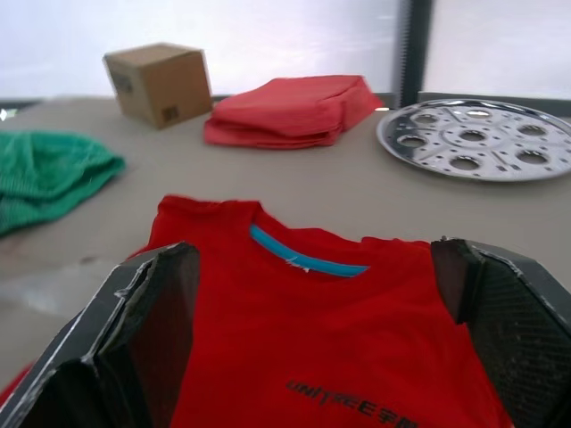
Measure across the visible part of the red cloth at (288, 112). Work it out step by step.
Real span ≈ 22.3 cm
Opposite edges: (210, 117), (374, 108)
Span in pixels = √((374 - 210)² + (117 - 108)²) = 164 px
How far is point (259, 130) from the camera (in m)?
0.440
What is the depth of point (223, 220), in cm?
27.7
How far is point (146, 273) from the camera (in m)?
0.074
